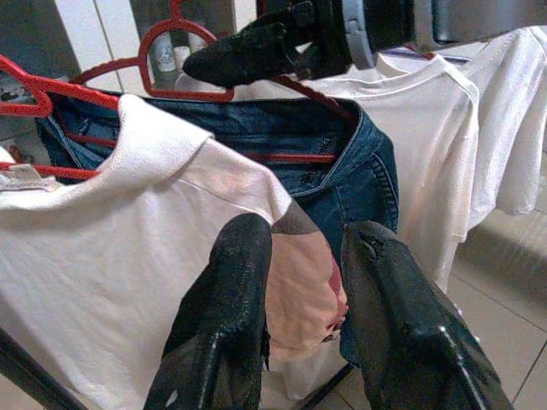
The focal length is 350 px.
Report the depth value at the spot at pixel 506,300. Answer: 101.7 cm
Is the spot at pixel 232,188 out past 10 cm from the camera? Answer: yep
What's the distance from my viewpoint to the spot at pixel 532,65? Answer: 48.3 cm
The spot at pixel 449,203 — depth? Answer: 44.4 cm
